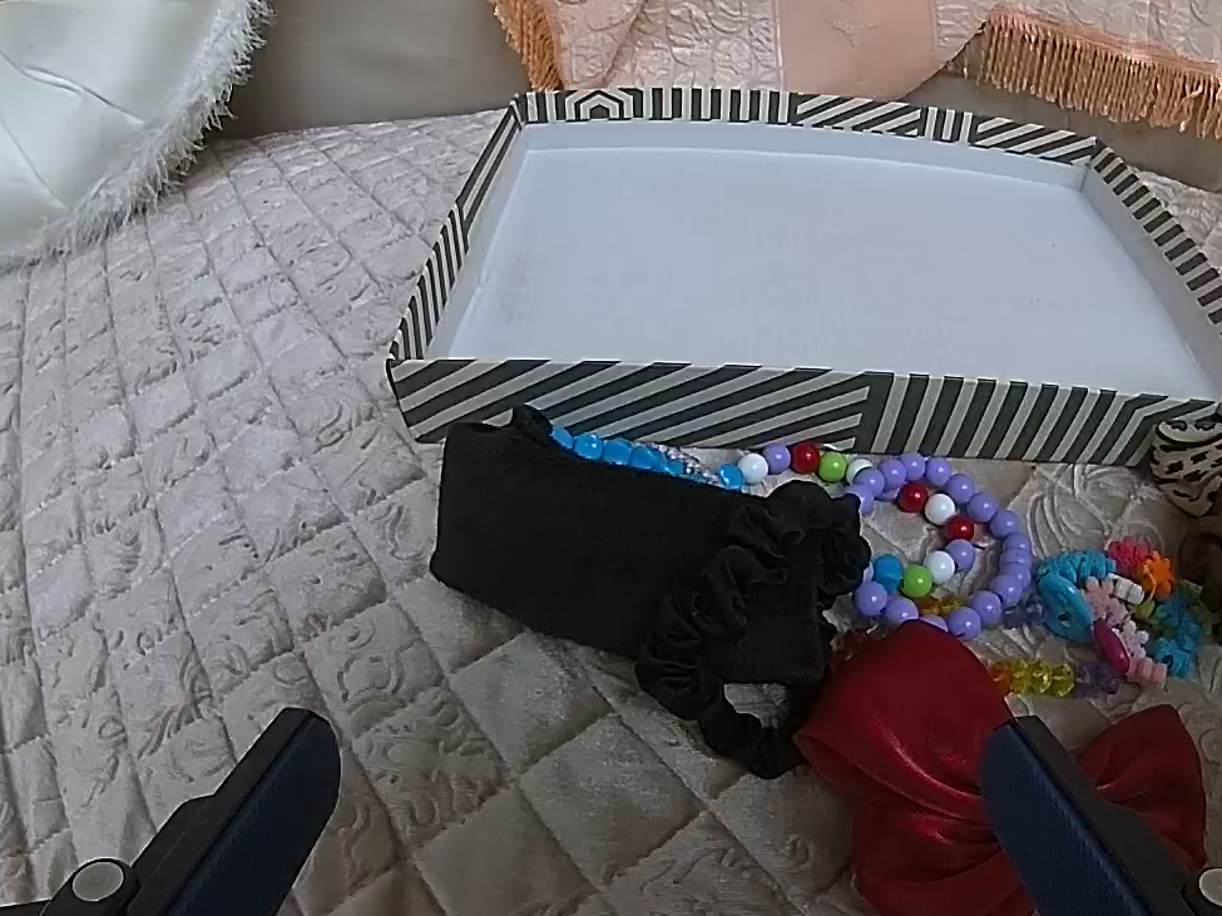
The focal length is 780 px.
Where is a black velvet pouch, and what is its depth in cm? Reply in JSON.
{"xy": [707, 584], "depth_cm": 16.3}
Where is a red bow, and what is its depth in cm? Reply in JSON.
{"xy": [903, 721], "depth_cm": 15.9}
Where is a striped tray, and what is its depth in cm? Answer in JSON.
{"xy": [707, 397], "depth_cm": 22.8}
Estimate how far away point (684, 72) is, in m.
0.430
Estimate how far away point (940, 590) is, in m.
0.212
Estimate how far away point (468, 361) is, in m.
0.222
